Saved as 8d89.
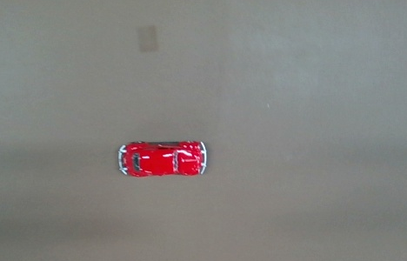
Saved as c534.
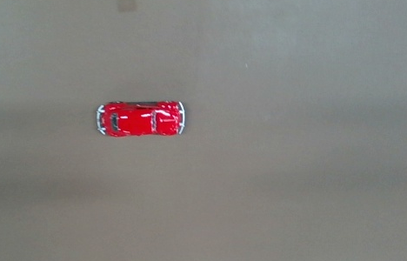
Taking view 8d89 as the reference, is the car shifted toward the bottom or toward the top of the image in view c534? Toward the top
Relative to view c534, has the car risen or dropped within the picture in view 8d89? Dropped
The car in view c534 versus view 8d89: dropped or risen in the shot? Risen
